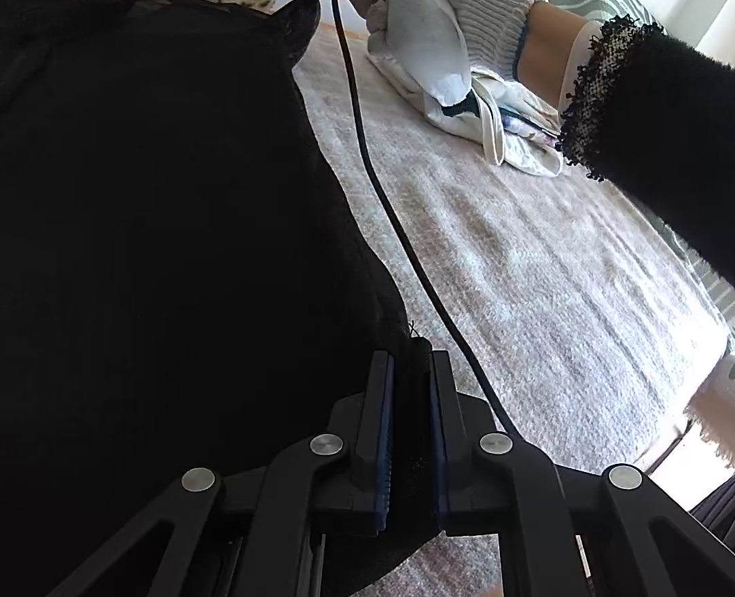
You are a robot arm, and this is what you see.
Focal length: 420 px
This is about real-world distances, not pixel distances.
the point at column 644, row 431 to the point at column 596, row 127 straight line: 7.5 inches
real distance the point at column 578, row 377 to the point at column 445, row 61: 8.1 inches
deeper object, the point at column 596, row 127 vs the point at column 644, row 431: the point at column 644, row 431
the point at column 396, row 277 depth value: 8.4 inches
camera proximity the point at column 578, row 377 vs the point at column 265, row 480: the point at column 265, row 480
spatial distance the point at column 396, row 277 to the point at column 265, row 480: 6.0 inches
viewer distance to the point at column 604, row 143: 7.2 inches
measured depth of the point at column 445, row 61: 8.5 inches
